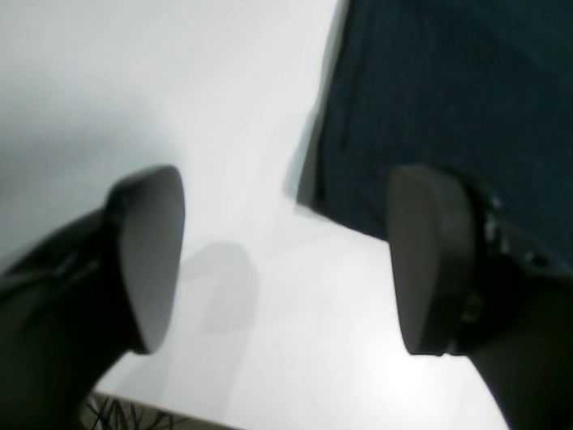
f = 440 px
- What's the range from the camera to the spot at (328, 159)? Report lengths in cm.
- I'd estimate 18.3 centimetres.
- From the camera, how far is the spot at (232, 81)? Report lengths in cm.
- Looks like 17.6 centimetres.
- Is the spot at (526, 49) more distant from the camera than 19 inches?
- Nope.
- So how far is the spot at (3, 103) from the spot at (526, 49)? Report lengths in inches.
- Straight line: 9.7 inches.
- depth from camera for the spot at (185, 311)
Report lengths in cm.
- About 15.6 centimetres from the camera.
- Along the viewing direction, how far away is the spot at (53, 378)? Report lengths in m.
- Estimated at 0.074 metres.
